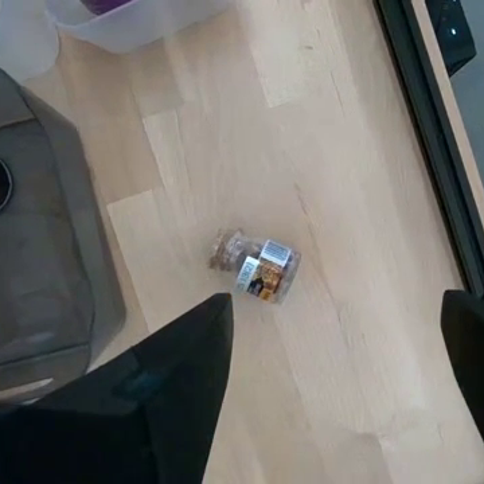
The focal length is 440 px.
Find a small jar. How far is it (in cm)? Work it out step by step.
Position in the image: (262, 261)
Edge pixels: (213, 252), (293, 278)
Size in pixels = √((293 - 213)² + (278 - 252)²) = 84 px
Physical size ≈ 5.8 cm
Depth = focal length · physical size / size in pixels = 440 · 5.8 / 84 = 30.4 cm
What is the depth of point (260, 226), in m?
0.34
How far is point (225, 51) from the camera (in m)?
0.33
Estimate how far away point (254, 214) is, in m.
0.34
